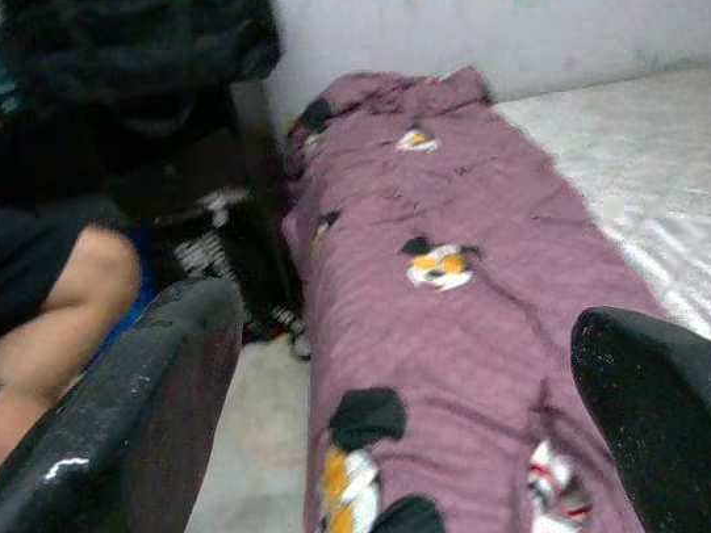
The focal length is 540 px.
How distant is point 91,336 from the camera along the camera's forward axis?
2.529ft

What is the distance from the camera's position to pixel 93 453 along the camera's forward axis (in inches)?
2.21

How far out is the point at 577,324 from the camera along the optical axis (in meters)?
0.099

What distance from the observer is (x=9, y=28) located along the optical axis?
0.910 m

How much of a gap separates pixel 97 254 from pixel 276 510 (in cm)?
52.5

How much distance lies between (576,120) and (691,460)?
1.239m

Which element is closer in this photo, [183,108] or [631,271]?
[631,271]

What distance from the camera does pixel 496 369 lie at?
0.573 m

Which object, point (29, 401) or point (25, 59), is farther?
point (25, 59)

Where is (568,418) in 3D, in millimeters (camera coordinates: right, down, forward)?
(190, 135, 468)

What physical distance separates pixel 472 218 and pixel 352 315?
0.272 metres

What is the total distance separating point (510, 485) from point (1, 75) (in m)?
1.182

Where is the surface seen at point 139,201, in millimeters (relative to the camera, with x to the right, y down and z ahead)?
(-431, -130, 1097)

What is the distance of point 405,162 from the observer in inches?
40.99

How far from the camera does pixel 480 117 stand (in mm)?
1175

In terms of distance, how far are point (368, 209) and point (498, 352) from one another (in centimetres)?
41.1

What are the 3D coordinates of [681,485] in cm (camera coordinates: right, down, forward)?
(4.3, 2.9, 6.9)

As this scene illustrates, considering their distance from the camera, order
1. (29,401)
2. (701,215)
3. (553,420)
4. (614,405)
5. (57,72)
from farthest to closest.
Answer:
(57,72) > (701,215) > (29,401) > (553,420) > (614,405)

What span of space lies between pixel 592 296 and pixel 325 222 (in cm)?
48.4

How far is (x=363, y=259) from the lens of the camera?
81.9 centimetres

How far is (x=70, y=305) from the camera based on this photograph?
29.84 inches

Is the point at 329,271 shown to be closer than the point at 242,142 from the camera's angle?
Yes

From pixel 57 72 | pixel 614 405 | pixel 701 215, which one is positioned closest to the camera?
pixel 614 405
